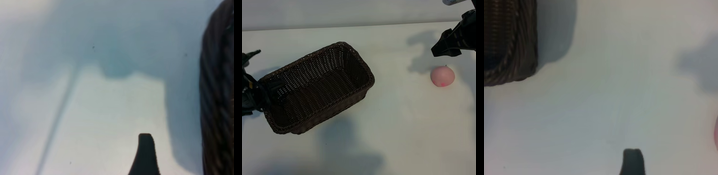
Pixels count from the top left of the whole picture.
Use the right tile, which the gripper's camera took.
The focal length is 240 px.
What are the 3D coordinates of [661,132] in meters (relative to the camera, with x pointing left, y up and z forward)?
(-0.077, -0.057, 0.306)

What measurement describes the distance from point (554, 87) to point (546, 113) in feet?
0.127

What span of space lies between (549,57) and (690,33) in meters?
0.190

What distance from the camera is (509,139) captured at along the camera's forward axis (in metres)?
0.344

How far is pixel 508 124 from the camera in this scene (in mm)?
342

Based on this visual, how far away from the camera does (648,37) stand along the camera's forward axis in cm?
31.4

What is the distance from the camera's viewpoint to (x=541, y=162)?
33.1cm

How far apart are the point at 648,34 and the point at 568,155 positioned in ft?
0.632

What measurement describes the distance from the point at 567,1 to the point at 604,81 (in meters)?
0.126

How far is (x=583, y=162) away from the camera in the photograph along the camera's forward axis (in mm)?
318

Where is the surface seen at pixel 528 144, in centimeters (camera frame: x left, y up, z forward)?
(10.2, -8.0, 33.7)

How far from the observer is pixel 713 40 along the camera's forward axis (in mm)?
303

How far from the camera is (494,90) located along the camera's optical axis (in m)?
0.348

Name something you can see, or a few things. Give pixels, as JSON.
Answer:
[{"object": "basket", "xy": [488, 31]}]

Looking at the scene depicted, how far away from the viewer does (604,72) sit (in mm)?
321
